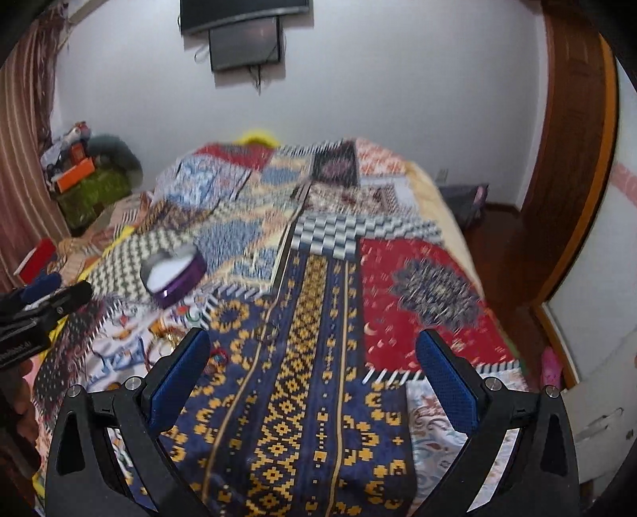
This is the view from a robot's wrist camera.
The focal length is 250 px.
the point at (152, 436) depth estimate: 4 cm
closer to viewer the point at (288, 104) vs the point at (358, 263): the point at (358, 263)
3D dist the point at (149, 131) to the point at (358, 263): 169 cm
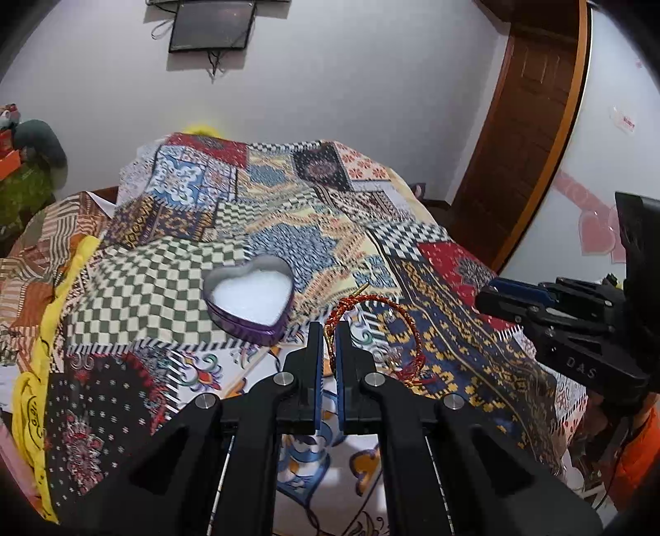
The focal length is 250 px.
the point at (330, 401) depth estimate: 17 cm
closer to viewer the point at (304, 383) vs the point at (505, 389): the point at (304, 383)
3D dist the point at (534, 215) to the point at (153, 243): 143 cm
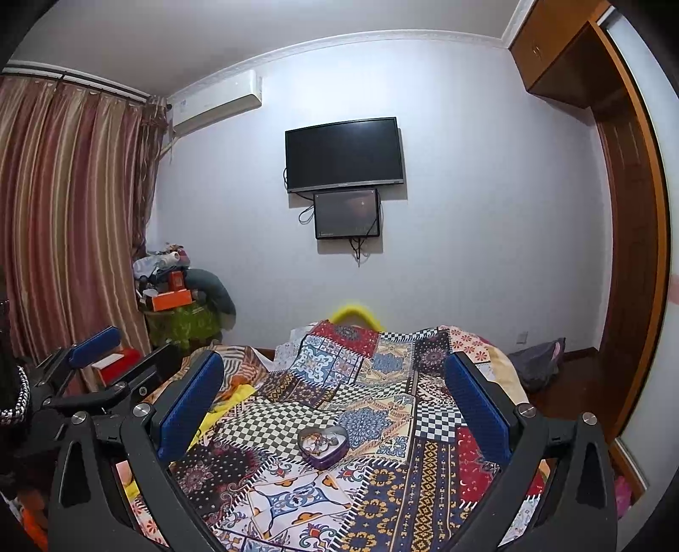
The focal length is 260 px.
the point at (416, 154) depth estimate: 143 cm
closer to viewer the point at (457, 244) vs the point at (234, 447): the point at (234, 447)
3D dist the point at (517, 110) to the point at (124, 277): 307 cm
